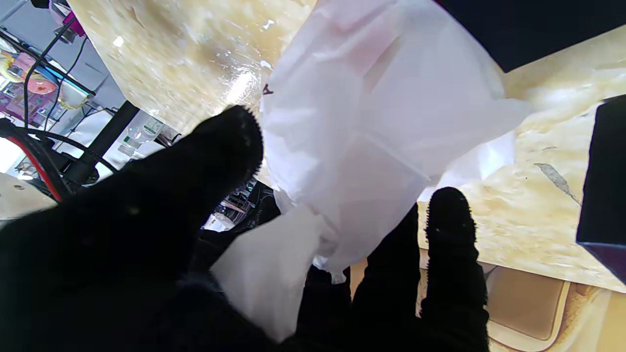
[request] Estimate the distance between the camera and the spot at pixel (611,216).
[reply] about 4.1 inches
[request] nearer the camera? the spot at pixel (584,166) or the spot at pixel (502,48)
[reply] the spot at pixel (502,48)
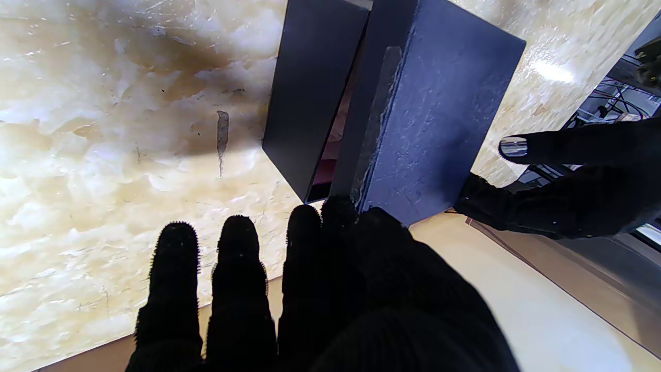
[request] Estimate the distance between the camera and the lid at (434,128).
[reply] about 5.8 inches
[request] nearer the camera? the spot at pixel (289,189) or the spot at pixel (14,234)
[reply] the spot at pixel (14,234)
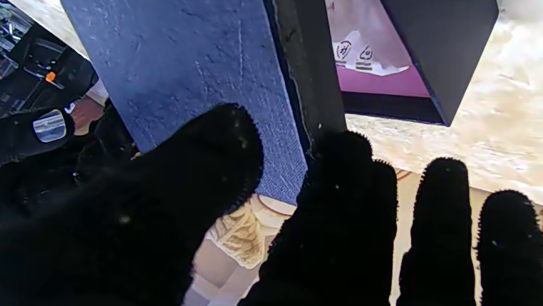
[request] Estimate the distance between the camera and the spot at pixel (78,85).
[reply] about 41.1 inches
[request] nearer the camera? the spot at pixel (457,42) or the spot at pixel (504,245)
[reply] the spot at pixel (504,245)
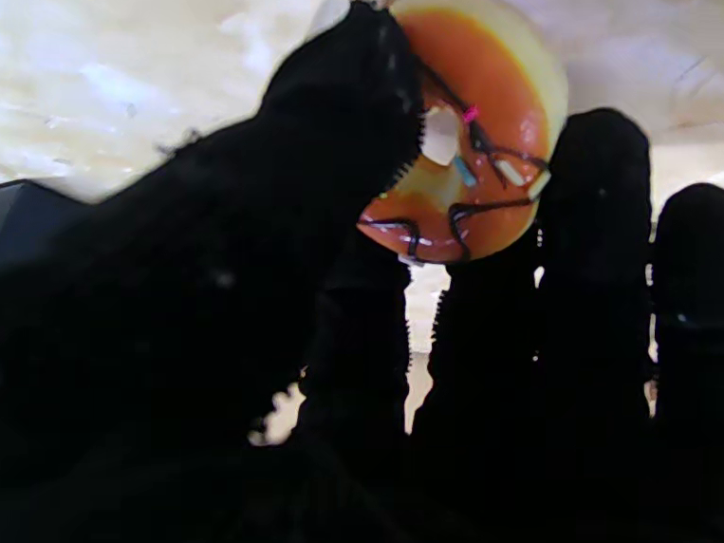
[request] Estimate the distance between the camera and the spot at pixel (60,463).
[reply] about 2.0 inches
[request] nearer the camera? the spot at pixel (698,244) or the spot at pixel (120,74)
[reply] the spot at pixel (698,244)
